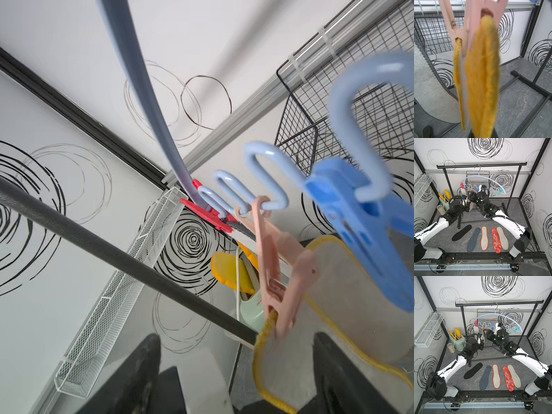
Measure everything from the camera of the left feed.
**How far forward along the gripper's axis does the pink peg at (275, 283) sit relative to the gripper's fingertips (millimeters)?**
Projected onto the approach axis, the distance from the fingertips to the pink peg at (275, 283) comes to 42 mm.

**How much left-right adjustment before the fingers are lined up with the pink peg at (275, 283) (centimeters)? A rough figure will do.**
The horizontal offset in the image from the tool tip to the pink peg at (275, 283) is 2 cm right.

